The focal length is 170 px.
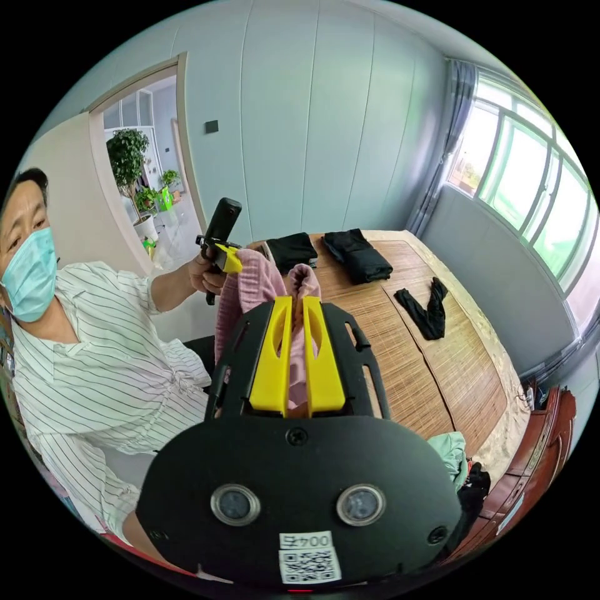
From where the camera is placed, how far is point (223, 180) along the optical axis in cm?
121.1

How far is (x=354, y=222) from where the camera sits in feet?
6.651

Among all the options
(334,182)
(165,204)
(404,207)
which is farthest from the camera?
(165,204)

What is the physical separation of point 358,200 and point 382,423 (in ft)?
7.350

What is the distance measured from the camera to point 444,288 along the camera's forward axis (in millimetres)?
1049

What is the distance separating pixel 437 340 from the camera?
0.832 meters

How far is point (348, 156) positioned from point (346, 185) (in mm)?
322

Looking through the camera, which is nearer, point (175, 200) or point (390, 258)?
point (390, 258)

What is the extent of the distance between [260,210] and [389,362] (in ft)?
5.462

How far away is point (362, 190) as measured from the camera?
1694 millimetres

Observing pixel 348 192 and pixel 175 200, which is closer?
pixel 348 192

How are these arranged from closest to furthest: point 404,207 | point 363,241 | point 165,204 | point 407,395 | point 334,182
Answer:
point 407,395 < point 363,241 < point 334,182 < point 404,207 < point 165,204

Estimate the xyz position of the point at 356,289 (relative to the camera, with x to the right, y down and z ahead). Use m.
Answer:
(0.353, -0.080, 1.031)

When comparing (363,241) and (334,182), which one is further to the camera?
(334,182)

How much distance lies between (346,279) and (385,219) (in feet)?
5.572

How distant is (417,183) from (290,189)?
1.777 m

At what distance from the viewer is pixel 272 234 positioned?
1.817 metres

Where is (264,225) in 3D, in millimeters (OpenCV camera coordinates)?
(-360, -807, 1710)

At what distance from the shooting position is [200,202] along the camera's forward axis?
4.109ft

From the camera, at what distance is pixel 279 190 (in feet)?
4.804

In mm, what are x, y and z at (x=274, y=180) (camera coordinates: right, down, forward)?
(-230, -1122, 1371)

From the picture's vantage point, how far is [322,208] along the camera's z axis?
1.758 metres

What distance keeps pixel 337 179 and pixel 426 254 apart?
1177mm
